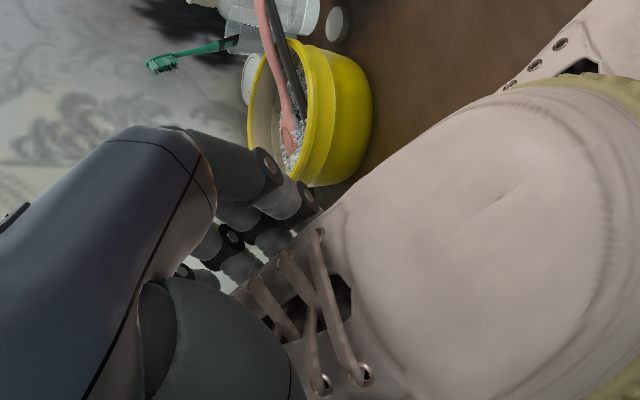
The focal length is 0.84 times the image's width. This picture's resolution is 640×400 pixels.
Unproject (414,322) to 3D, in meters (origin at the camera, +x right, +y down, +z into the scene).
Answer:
(0.024, 0.031, 0.136)

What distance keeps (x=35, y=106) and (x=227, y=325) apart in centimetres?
46.5

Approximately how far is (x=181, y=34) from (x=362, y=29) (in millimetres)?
222

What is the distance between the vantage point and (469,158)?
129 mm

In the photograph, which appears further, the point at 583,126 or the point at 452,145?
the point at 452,145

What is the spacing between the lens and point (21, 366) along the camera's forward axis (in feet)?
0.232

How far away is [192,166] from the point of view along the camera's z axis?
0.129 m

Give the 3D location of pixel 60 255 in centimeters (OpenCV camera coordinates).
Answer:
(-4.1, 0.9, 8.6)

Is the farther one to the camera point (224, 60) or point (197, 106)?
point (224, 60)

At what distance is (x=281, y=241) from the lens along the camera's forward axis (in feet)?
0.697

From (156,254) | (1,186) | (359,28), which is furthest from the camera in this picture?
(359,28)

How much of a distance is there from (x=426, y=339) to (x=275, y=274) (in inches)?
2.19

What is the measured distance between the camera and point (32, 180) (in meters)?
0.451

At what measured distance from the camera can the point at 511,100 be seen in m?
0.129

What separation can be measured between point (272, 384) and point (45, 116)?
461 mm

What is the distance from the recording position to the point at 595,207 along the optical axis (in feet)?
0.351

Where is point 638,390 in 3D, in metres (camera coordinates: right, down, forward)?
(0.077, 0.046, 0.130)

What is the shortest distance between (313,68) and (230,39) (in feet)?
0.568

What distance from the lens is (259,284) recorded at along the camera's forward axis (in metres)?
0.165

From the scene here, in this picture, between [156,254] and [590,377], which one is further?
[590,377]

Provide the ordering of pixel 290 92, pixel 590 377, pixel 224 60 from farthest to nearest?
pixel 224 60 > pixel 290 92 > pixel 590 377

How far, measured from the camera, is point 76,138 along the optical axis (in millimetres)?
488
